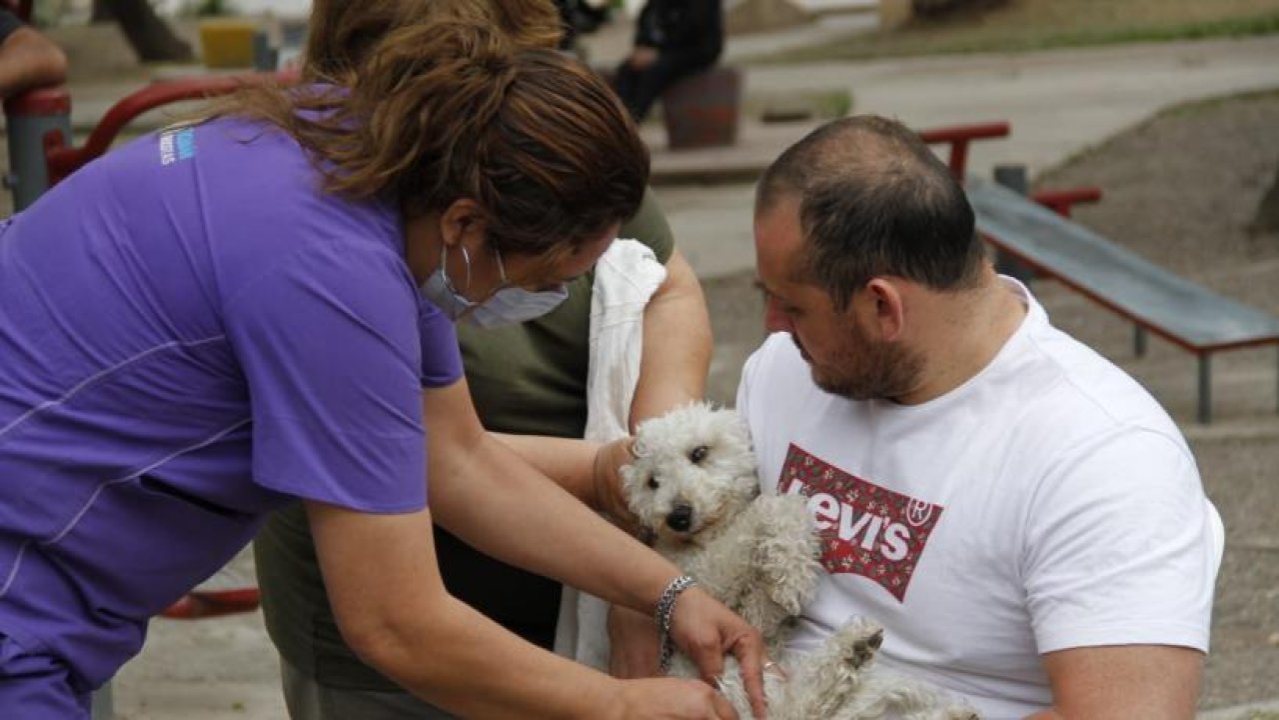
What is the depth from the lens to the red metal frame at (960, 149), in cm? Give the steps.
Edges: (953, 175), (1008, 122)
Actual size parallel to the image plane ≈ 30.4 cm
Size in the image = √((1008 - 953)² + (175 - 122)²) = 76 px
Focal length ≈ 2060 px
Depth = focal length × actual size / size in the image = 2060 × 30.4 / 76 = 824.0 cm
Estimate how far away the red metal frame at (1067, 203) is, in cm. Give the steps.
Edges: (1034, 201), (1102, 195)
Actual size parallel to the image plane ≈ 30.8 cm
Size in the image = √((1102 - 1034)² + (201 - 195)²) = 68 px
Depth = focal length × actual size / size in the image = 2060 × 30.8 / 68 = 933.1 cm
